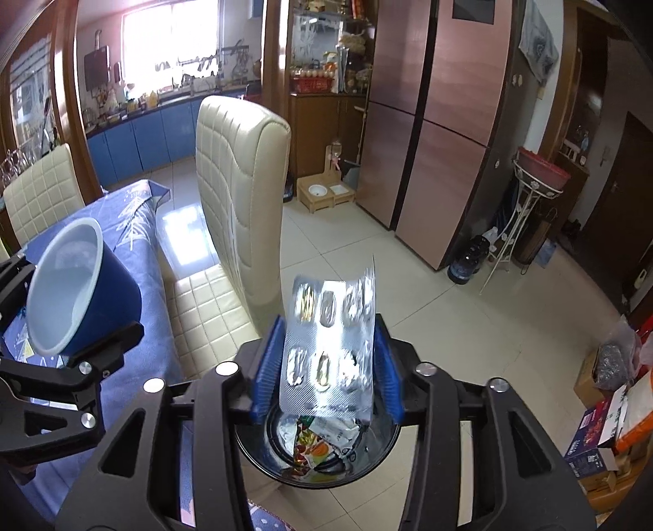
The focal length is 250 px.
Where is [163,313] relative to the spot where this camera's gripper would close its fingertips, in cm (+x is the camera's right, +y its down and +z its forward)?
(-24.1, 3.9, 18.4)

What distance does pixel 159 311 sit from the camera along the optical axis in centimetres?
30.0

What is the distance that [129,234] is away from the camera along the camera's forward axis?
1.233 feet

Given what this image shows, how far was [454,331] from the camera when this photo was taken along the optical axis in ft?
3.718

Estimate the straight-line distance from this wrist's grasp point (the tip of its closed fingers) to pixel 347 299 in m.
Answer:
0.020

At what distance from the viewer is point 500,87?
64.1cm

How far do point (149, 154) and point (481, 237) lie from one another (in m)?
3.388

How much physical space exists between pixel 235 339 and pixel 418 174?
1200 mm

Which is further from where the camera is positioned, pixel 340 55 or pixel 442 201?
pixel 340 55

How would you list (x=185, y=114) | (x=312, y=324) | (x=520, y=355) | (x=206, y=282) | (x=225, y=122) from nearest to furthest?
(x=312, y=324)
(x=225, y=122)
(x=206, y=282)
(x=520, y=355)
(x=185, y=114)

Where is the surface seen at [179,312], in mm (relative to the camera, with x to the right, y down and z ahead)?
(-414, 142, 620)

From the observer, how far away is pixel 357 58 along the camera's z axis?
4.795 feet

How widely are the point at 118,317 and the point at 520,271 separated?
6.884 ft

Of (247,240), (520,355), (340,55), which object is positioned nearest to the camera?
(247,240)

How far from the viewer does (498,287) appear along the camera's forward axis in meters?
1.364

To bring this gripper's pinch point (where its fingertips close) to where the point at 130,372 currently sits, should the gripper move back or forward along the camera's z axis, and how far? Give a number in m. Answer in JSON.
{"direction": "forward", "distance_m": 0.077}

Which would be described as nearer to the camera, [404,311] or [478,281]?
[404,311]

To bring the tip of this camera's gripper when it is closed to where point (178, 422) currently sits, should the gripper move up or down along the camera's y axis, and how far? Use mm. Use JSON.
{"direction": "down", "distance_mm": 17}

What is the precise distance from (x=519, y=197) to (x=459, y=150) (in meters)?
0.589

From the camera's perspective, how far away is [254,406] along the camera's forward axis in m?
0.066

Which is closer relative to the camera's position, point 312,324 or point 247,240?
point 312,324

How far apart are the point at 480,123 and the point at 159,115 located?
3016mm

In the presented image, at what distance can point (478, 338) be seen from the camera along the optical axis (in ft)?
3.620

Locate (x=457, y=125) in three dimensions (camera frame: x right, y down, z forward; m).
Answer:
(0.608, -0.633, 0.922)

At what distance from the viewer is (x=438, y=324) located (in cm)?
116.6

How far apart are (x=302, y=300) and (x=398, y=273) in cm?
134.0

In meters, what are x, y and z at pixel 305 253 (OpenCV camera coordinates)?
(-0.115, -0.051, 1.476)
